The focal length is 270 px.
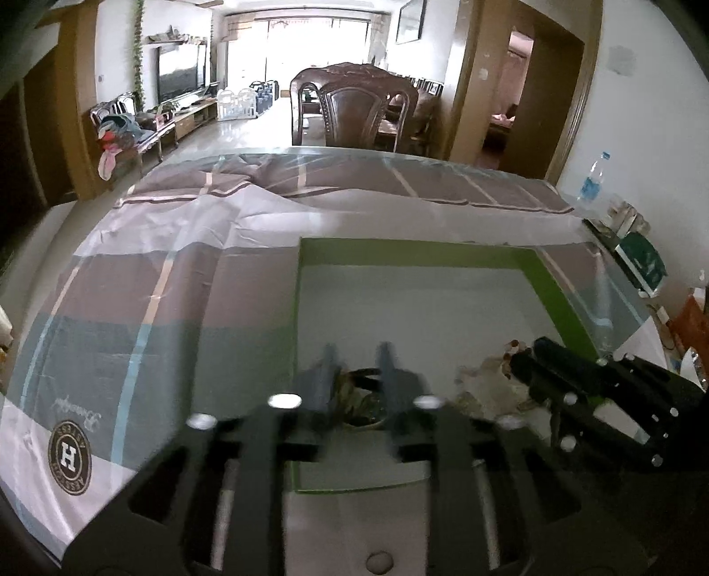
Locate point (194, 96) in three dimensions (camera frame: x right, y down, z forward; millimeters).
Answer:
(-2636, -3027, 3137)

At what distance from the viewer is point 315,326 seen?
0.249m

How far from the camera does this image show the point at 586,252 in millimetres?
452

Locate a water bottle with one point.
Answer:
(592,177)

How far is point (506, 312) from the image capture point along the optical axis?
0.266 m

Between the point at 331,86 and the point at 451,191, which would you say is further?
the point at 331,86

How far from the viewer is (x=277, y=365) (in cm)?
22.7

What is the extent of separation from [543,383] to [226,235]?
38.0 cm

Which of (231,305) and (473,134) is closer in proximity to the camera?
(231,305)

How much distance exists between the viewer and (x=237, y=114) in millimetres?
3586

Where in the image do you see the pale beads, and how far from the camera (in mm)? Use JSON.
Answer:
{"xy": [492, 381], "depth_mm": 217}

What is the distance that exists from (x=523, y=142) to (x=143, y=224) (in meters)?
3.505

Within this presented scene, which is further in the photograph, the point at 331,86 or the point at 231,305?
the point at 331,86

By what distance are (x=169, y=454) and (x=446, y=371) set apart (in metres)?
0.228

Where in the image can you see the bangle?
(361, 399)

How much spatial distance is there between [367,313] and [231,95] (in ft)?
15.785

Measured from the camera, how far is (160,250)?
308 millimetres

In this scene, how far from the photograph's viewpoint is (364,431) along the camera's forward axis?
181 millimetres

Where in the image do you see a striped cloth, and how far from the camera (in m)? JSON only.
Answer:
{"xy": [177, 284], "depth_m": 0.268}

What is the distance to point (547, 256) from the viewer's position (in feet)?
1.349

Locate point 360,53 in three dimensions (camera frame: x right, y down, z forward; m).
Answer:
(0.118, -4.398, 3.913)
